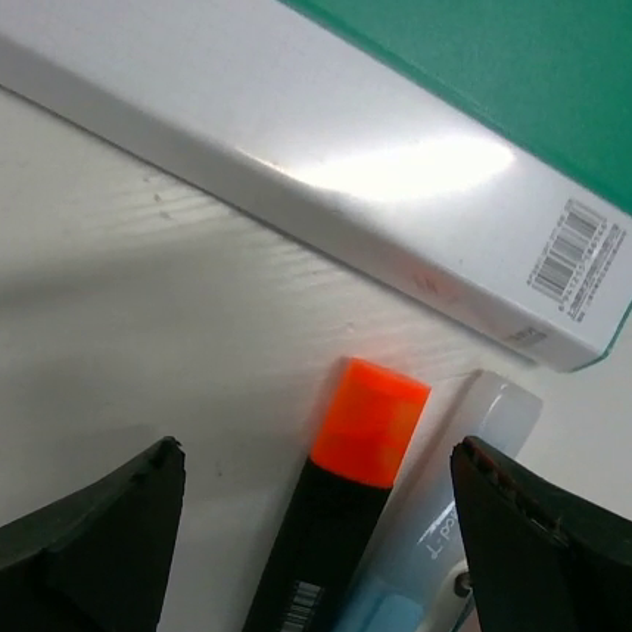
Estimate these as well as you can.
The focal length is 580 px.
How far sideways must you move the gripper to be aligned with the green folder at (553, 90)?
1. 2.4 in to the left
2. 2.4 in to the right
2
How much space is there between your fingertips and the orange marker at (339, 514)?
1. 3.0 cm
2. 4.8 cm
1
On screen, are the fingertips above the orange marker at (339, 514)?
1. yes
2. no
1
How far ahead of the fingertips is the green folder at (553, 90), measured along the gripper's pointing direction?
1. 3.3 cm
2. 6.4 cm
2
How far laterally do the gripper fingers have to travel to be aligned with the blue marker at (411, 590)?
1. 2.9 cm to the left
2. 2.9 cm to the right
2
